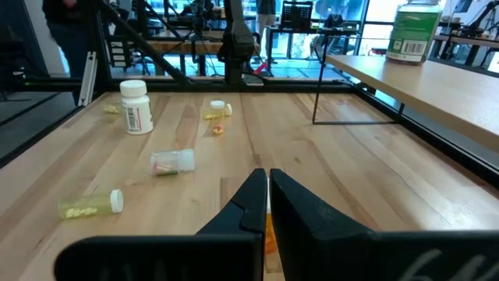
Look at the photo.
> In the real world, how long is the large white bottle?
A: 102 millimetres
B: 65 millimetres
C: 160 millimetres
A
> Estimate the camera's range to the large white bottle.
A: 457 millimetres
B: 248 millimetres
A
